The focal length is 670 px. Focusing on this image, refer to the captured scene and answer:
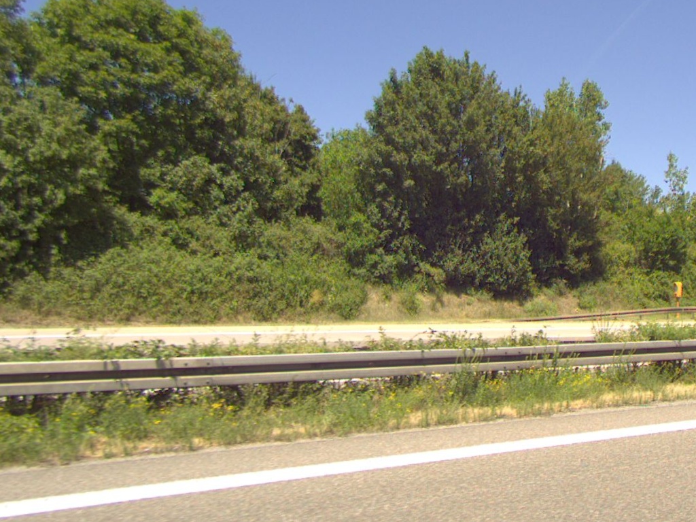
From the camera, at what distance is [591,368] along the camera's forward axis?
987 cm

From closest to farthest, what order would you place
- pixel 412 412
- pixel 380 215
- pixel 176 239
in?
pixel 412 412, pixel 176 239, pixel 380 215

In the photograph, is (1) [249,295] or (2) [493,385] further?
(1) [249,295]

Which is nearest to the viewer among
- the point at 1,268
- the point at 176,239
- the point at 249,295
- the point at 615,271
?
the point at 1,268

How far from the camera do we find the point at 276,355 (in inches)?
302

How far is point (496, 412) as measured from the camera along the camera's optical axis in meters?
7.53

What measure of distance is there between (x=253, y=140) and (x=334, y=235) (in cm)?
563

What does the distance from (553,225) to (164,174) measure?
68.1 feet

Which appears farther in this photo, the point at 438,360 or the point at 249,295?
the point at 249,295

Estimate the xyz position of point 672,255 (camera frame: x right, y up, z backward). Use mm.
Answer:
(21449, 414, -41553)

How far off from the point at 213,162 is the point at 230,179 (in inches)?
73.9

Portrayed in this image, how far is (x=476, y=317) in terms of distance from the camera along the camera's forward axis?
28663mm

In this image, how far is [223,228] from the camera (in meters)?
32.5

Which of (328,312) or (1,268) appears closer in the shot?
(1,268)

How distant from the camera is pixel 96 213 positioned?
30.6m

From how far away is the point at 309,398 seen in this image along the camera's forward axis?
7.81 meters

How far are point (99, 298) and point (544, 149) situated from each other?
22437 millimetres

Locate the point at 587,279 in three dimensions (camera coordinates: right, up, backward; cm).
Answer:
(1429, -103, -3830)

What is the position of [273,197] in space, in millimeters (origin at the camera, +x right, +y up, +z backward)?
(-4017, 3412, -39302)

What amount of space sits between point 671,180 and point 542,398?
44635mm

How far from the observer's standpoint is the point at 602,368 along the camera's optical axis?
999cm

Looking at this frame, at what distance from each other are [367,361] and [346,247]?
81.9 ft

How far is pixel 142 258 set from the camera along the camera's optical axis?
96.8 ft
